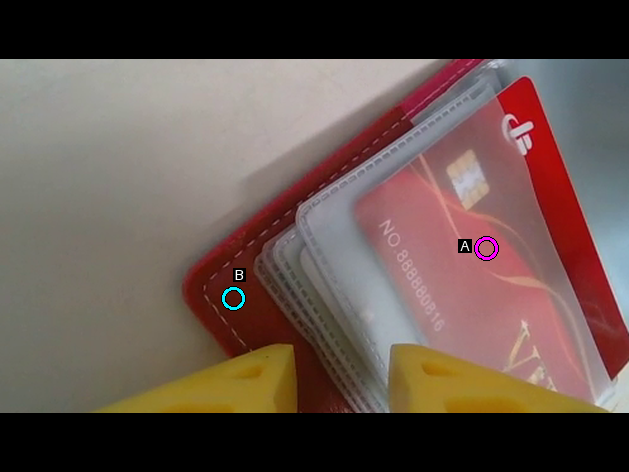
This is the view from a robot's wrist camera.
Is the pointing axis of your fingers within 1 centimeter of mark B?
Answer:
no
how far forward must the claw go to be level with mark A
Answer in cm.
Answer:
around 2.3 centimeters
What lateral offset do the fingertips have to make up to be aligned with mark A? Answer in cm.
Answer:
right by 3.2 centimeters
